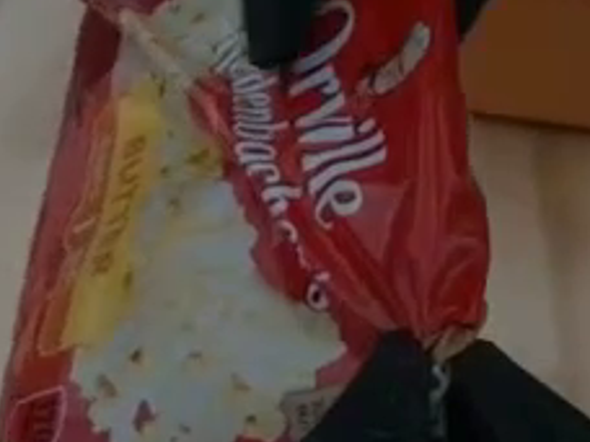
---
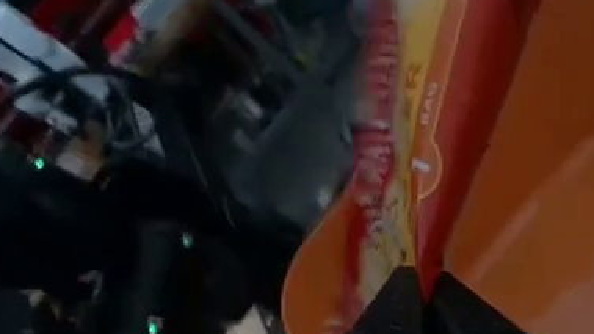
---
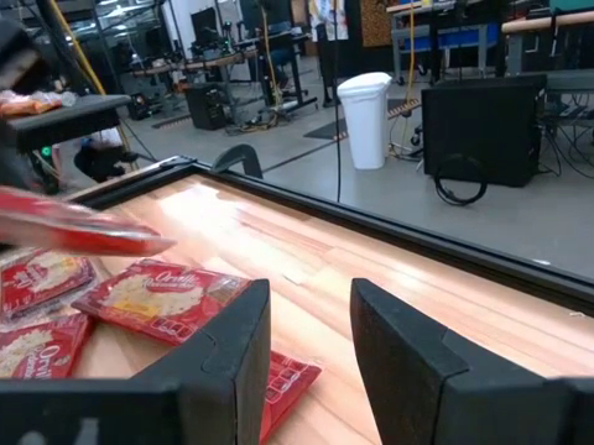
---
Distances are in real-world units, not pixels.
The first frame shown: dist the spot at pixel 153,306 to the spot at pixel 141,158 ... 27 millimetres
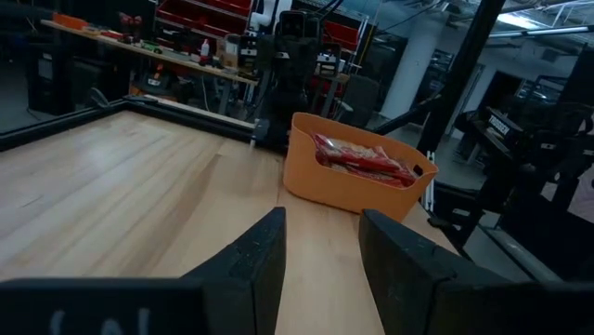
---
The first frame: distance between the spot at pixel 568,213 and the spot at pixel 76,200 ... 235 millimetres
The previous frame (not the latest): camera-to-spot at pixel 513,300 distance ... 331 millimetres
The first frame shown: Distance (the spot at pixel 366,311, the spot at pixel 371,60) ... 40 millimetres
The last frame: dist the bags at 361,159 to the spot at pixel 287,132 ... 241 millimetres
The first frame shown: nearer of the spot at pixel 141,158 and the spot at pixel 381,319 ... the spot at pixel 381,319
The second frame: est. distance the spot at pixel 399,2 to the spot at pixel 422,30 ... 12 millimetres
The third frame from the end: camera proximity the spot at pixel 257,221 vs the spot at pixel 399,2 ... the spot at pixel 399,2
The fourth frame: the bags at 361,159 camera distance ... 540 millimetres
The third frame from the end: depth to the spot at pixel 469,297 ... 83 millimetres
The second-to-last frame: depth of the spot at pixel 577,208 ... 2001 millimetres
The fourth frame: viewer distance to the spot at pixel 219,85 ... 3249 millimetres
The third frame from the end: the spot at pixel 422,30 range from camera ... 103 millimetres
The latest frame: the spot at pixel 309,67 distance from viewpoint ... 526 millimetres
